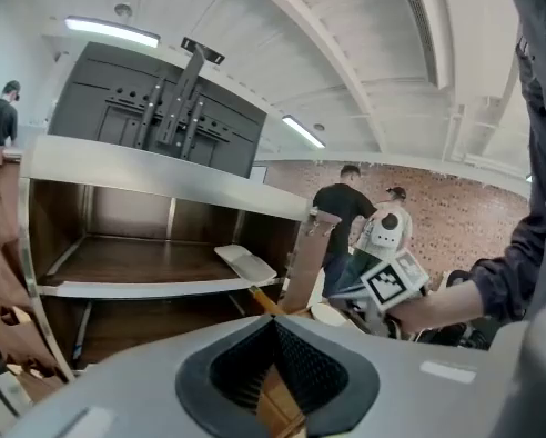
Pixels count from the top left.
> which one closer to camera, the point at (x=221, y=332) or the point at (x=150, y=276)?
point at (x=221, y=332)
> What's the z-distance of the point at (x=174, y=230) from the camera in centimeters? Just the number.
70.1
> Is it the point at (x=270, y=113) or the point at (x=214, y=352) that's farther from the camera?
point at (x=270, y=113)
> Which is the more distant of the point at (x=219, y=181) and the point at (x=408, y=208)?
point at (x=408, y=208)
